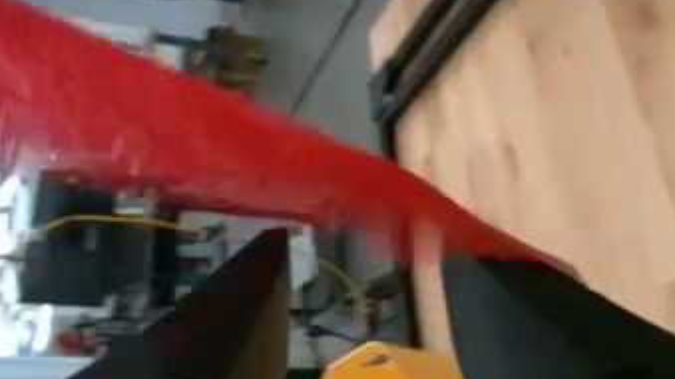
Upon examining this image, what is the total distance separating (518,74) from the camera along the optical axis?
0.61 m

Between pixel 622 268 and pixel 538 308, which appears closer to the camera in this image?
pixel 538 308

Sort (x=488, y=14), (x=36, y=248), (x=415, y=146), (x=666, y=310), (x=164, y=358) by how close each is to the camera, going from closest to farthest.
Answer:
1. (x=164, y=358)
2. (x=666, y=310)
3. (x=488, y=14)
4. (x=415, y=146)
5. (x=36, y=248)

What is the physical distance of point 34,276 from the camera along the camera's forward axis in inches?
101.56

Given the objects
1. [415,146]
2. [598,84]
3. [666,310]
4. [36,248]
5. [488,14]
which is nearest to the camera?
[666,310]

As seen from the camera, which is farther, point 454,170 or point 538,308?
point 454,170

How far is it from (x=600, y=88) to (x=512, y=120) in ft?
0.37

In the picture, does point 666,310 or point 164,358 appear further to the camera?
point 666,310

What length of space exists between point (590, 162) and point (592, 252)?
0.228ft

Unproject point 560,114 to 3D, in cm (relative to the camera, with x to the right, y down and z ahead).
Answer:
(18.7, -6.4, 55.0)

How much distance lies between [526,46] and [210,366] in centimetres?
59.3

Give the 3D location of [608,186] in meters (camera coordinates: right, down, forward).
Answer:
(0.202, -0.003, 0.492)

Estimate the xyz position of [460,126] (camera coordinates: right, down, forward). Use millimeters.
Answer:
(131, -68, 699)

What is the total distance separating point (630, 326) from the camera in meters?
0.07

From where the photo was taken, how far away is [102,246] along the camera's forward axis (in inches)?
105.11

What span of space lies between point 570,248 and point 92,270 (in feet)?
8.03

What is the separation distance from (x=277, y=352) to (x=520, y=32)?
58.2cm

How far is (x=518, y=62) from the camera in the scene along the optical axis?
612 mm

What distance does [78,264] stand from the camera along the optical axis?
262.5cm

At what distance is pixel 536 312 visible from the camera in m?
0.07

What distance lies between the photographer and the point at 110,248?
8.785 feet

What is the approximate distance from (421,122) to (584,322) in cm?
72.9

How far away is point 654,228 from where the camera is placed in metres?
0.45
